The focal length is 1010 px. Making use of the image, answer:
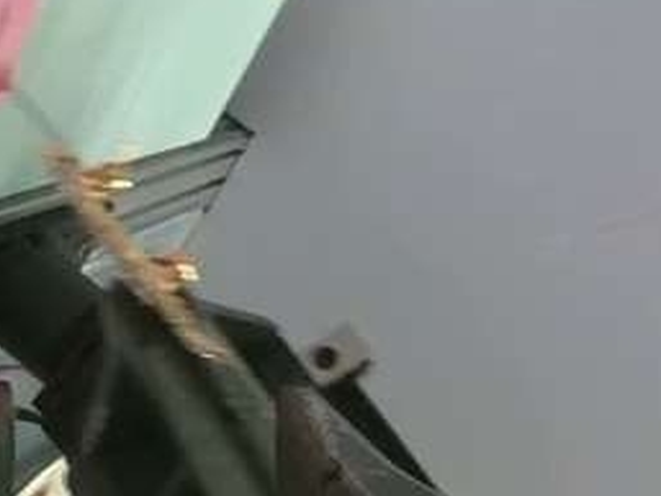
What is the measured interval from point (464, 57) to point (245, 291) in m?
0.253

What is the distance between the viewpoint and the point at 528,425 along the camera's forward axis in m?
0.775

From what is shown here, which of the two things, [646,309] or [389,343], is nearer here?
[646,309]

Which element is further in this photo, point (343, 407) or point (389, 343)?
point (389, 343)

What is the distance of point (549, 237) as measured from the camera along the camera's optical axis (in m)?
0.740

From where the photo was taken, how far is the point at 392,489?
3.88 inches

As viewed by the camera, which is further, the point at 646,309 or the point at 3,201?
the point at 646,309

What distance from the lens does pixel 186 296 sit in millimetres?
167

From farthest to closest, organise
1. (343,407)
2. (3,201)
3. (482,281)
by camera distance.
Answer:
(482,281) > (3,201) > (343,407)

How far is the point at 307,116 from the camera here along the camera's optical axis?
78.2cm

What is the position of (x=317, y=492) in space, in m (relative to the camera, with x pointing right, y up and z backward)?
(-0.001, -0.023, -0.096)

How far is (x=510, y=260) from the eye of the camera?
75.3cm

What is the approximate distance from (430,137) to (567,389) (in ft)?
0.675

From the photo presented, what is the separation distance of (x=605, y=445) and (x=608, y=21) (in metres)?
0.295

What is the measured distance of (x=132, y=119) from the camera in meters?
0.607

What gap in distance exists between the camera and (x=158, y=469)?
0.220m

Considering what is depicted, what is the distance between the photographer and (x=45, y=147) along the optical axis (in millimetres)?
522

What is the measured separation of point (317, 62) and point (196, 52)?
0.523 ft

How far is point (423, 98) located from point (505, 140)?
0.213ft

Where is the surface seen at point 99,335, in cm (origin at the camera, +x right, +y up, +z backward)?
(-12.3, -4.6, -52.3)

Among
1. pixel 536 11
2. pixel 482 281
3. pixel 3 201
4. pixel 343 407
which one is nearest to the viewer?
pixel 343 407

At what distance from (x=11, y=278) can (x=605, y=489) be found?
0.463m

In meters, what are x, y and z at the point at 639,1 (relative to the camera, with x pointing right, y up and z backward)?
(0.195, 0.159, -0.690)
